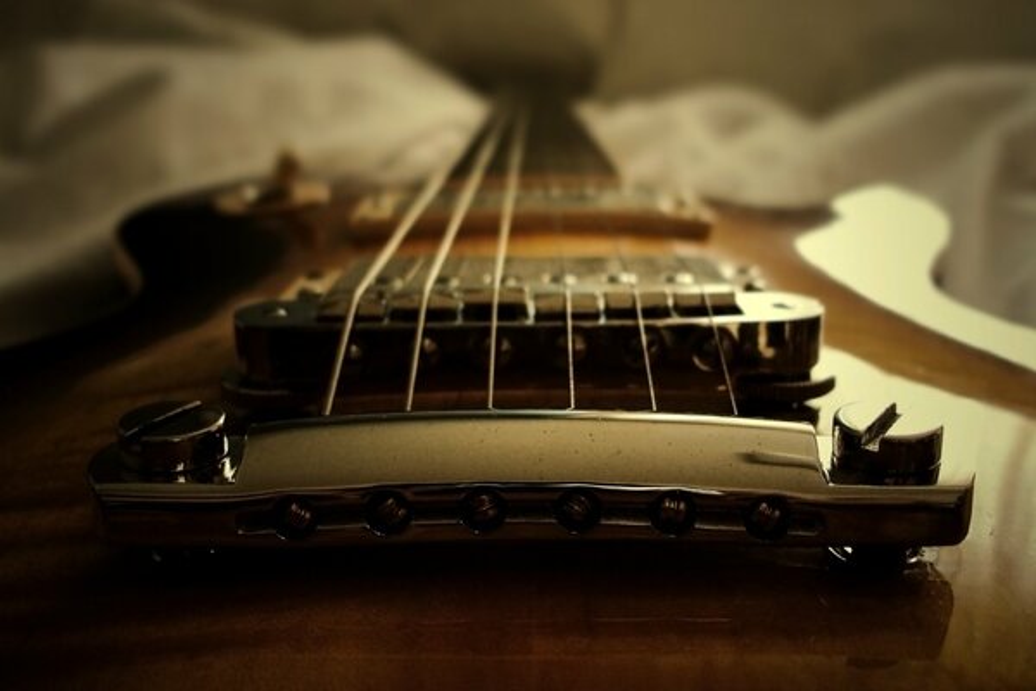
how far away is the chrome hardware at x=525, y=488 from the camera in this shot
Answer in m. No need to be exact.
0.18 m from the camera.
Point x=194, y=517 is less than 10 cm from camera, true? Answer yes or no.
No.
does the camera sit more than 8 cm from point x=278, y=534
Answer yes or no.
Yes.
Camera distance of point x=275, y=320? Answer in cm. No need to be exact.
Maybe 21 cm.
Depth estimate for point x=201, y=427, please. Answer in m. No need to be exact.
0.18 m from the camera.
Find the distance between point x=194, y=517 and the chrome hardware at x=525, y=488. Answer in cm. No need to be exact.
That's roughly 4 cm.
